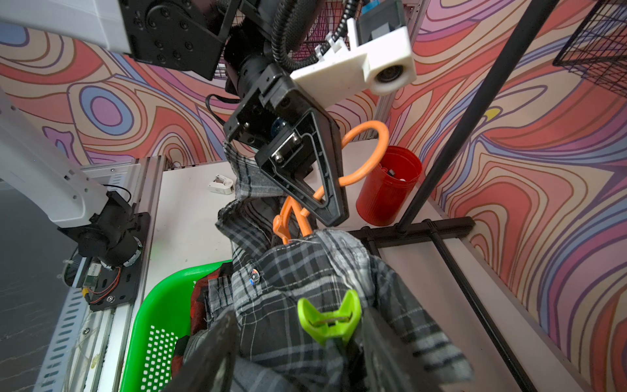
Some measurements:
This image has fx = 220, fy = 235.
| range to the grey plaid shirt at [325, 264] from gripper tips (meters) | 0.04 |
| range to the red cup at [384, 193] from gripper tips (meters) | 0.43 |
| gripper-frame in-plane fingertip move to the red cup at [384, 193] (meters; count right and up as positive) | [0.18, -0.12] |
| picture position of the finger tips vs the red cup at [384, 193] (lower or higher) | lower |
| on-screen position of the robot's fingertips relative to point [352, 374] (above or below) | above |
